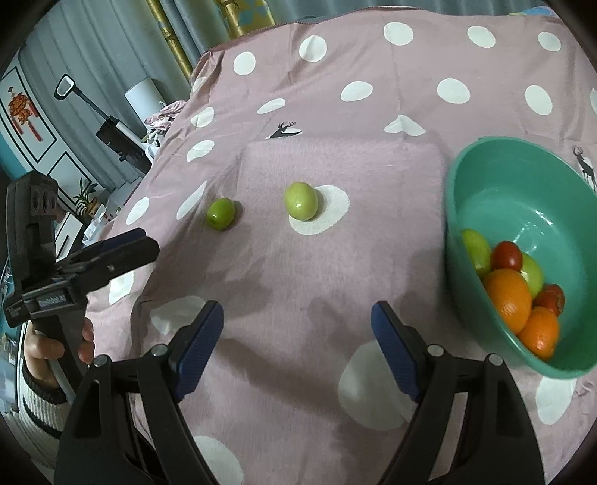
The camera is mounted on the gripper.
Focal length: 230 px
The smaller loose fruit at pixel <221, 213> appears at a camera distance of 0.262 metres.
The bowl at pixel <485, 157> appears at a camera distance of 0.145 metres.
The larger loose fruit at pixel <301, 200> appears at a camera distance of 0.225 metres.
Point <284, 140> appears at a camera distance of 0.302 metres.
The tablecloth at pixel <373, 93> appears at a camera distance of 0.357 metres.
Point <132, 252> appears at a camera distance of 0.122 metres.
